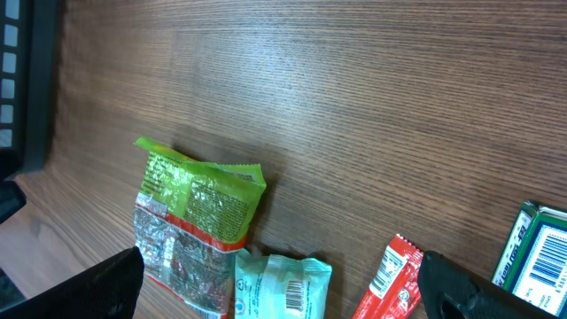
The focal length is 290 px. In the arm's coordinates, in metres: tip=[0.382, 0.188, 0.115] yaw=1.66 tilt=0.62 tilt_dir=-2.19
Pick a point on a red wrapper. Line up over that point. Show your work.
Red wrapper: pixel (392, 296)
Going straight down, the gripper lands at: (366, 202)
Offset right in the picture ≈ 0.021 m
Offset up in the picture ≈ -0.059 m
Picture right, in the arm's axes = (cos(yaw), sin(yaw)) = (cos(1.66), sin(1.66)) = (-0.089, 0.996)
Picture up, in the arm's axes = (-sin(yaw), cos(yaw)) = (-0.996, -0.089)
Move = offset right * picture right + offset up * picture up = 0.021 * (-0.089, 0.996) + (-0.059) * (-0.996, -0.089) = (0.057, 0.026) m
New position = tip + move = (0.382, 0.188) + (0.057, 0.026) = (0.439, 0.214) m
Length of the move = sqrt(0.057^2 + 0.026^2) = 0.063 m
Lined up before moving (within 0.02 m)? 0.063 >= 0.02, so no
